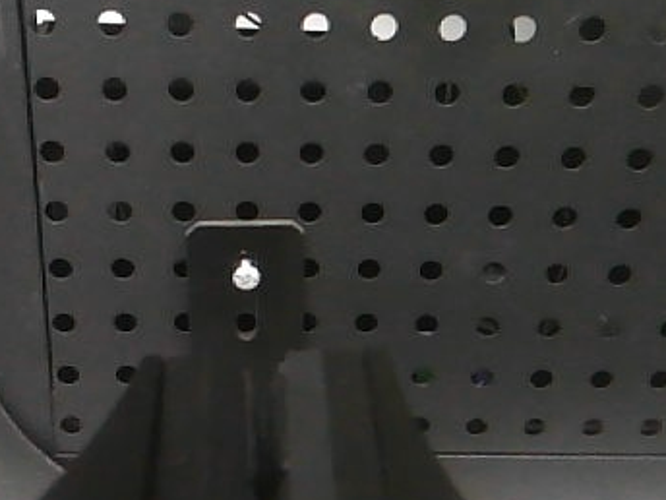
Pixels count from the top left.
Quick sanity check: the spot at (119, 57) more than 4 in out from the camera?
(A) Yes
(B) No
A
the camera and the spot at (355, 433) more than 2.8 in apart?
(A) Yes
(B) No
A
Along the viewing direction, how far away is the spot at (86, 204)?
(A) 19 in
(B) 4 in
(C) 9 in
C
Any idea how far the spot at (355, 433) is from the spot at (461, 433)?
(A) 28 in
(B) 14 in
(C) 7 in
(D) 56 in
C
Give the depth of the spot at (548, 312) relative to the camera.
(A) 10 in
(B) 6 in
A
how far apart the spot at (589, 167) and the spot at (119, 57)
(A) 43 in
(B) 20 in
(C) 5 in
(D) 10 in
C
